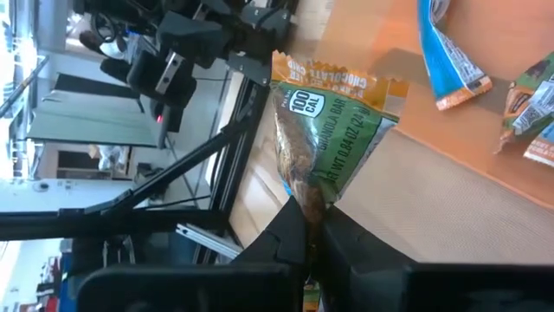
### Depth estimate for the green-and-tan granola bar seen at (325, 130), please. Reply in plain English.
Estimated at 88 mm.

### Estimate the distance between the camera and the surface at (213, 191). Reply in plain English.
Roughly 633 mm.

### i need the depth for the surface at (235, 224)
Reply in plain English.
That's 578 mm.

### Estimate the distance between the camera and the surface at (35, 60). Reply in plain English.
Depth: 3940 mm.

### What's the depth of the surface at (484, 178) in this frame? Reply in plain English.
225 mm or so.

